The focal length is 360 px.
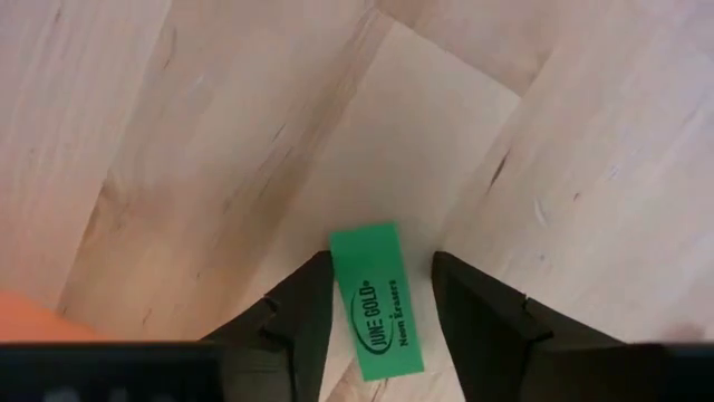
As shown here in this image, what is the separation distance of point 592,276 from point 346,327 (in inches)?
2.80

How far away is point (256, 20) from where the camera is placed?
0.080 meters

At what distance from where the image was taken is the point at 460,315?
87 millimetres

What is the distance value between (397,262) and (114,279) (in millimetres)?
75

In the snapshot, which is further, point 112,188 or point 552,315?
point 112,188

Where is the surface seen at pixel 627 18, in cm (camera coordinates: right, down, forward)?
(6.4, -4.3, 8.3)

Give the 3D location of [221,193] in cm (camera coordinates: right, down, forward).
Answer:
(-3.3, -0.2, 9.0)

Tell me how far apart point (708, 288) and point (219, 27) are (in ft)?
0.489

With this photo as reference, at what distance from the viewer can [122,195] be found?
0.293 feet

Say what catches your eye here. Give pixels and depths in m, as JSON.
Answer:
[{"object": "green eraser", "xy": [377, 298], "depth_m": 0.099}]

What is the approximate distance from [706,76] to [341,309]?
10.9 cm

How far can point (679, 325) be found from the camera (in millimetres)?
107

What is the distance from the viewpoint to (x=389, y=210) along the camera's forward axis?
0.093 meters

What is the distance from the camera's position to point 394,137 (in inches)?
3.48

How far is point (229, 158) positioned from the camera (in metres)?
0.088

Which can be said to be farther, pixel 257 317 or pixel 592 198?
pixel 592 198

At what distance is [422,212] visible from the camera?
0.094 meters
